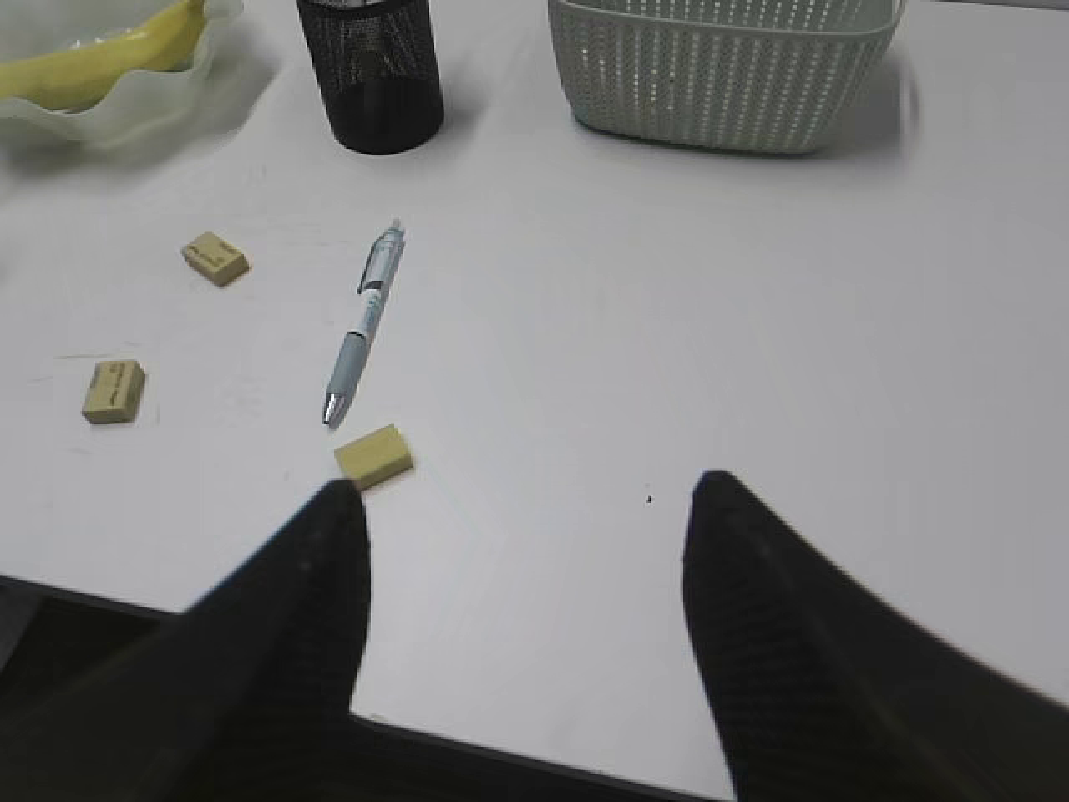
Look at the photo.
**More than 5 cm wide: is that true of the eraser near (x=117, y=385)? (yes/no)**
no

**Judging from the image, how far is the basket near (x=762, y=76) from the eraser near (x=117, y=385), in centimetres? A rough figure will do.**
37 cm

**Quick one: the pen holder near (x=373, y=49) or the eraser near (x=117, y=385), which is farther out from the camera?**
the pen holder

